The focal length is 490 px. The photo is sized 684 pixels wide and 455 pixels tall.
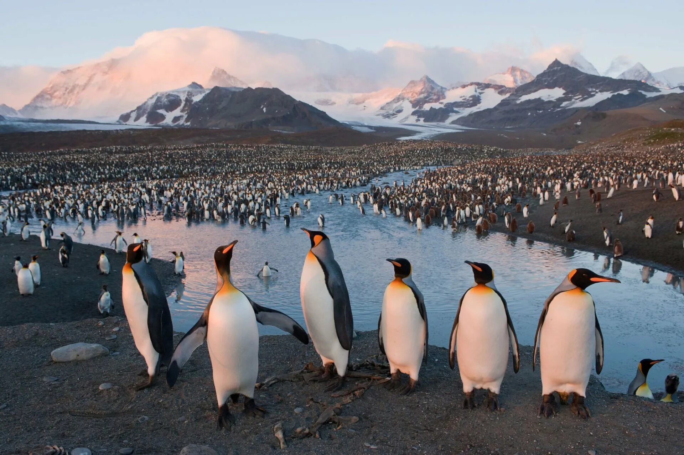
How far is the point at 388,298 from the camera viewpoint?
14.8 feet

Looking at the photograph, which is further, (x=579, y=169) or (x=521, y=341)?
(x=579, y=169)

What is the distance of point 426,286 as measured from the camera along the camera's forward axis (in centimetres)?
977

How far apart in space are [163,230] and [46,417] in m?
12.9

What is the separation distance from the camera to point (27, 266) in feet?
28.3

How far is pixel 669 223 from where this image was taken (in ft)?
42.3

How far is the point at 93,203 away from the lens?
783 inches

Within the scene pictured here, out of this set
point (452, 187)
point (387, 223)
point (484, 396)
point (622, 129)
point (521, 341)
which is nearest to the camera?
point (484, 396)

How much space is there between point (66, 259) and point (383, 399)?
8.58 m

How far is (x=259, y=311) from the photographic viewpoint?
4.33 m

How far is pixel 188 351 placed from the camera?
13.4ft

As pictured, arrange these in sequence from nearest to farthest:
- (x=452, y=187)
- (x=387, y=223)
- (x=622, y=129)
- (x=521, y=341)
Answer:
(x=521, y=341) → (x=387, y=223) → (x=452, y=187) → (x=622, y=129)

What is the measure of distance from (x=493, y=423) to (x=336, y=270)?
1.85m

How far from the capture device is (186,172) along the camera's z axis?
37.4m

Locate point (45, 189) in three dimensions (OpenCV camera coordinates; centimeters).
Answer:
(-1524, -195, 2542)

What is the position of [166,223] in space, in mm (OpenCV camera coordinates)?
(-6439, -163, 18094)

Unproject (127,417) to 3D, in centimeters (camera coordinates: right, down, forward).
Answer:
(-180, 159, 413)

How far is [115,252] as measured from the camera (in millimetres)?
12047

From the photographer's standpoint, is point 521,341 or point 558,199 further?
point 558,199

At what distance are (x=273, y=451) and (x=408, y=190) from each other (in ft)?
67.3

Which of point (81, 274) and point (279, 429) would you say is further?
point (81, 274)

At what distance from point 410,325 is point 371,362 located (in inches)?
37.8

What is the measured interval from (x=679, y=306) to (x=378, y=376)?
21.2ft
